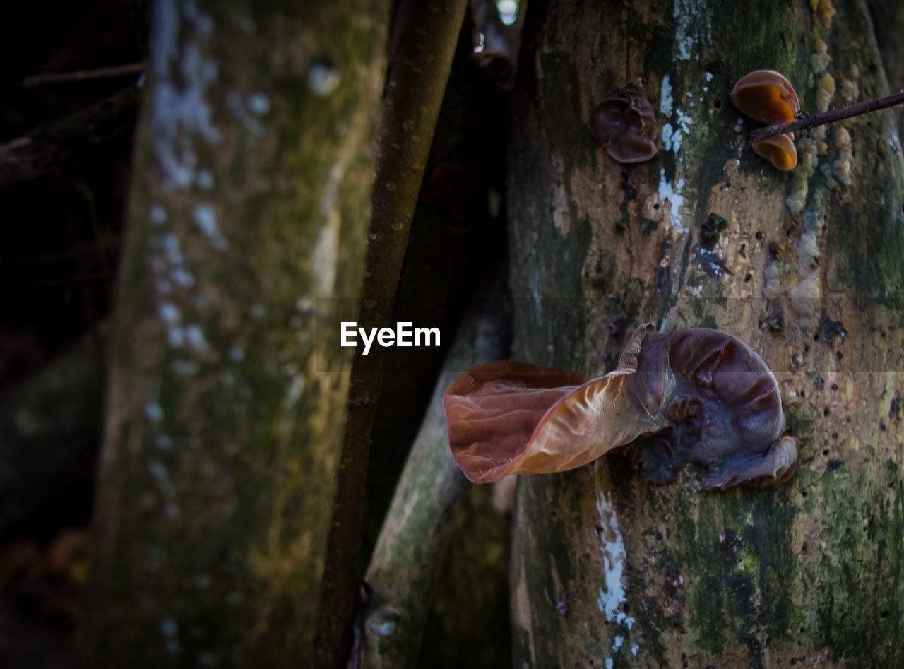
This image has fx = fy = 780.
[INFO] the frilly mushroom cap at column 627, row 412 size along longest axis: 8.8 cm
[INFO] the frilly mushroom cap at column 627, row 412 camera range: 20.2 cm
